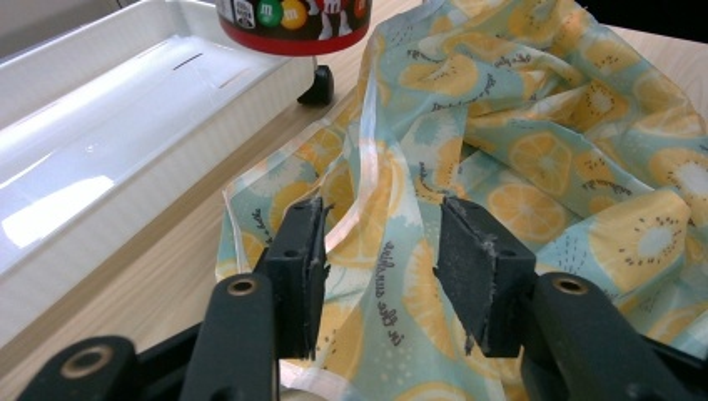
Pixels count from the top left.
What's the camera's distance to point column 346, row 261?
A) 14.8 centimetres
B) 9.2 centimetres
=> A)
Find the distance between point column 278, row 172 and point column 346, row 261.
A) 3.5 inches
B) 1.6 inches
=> A)
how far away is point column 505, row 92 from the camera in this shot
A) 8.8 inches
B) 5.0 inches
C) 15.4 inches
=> A)
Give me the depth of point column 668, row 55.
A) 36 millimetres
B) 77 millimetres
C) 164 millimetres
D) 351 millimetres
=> D)
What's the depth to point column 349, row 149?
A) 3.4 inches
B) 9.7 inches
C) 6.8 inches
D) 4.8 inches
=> C)
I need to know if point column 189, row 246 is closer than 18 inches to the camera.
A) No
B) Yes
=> B)
